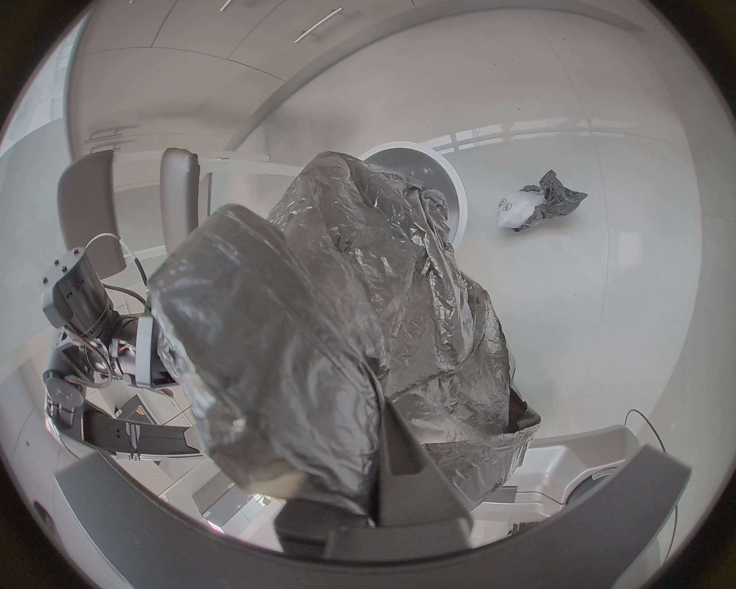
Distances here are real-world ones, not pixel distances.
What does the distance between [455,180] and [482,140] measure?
0.956 ft

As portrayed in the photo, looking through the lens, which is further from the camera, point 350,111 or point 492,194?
point 350,111

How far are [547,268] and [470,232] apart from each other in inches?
8.97

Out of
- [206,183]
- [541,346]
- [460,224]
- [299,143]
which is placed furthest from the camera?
[206,183]

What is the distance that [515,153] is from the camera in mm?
342

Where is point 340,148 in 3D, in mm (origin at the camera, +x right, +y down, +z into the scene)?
(-91, -469, 544)

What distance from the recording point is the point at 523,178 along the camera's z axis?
0.357 meters

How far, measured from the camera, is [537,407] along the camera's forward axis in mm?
507

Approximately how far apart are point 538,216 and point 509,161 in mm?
158

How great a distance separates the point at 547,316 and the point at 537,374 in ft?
0.668

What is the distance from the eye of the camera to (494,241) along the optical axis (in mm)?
444

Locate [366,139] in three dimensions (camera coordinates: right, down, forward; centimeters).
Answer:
(-0.6, -46.1, 49.6)

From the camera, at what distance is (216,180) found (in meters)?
0.884

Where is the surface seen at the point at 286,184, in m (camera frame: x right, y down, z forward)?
(-0.331, -0.447, 0.704)

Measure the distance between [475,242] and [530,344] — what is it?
0.343 metres

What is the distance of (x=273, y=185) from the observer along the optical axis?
0.726 metres

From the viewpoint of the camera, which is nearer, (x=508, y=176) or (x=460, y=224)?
(x=460, y=224)

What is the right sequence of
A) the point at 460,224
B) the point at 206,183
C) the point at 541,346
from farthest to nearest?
1. the point at 206,183
2. the point at 541,346
3. the point at 460,224

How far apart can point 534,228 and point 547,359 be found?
1.282 feet

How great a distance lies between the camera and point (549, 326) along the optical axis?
43.3cm

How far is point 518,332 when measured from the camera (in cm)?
48.4

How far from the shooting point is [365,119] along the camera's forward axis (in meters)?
0.472

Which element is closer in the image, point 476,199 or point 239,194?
point 476,199
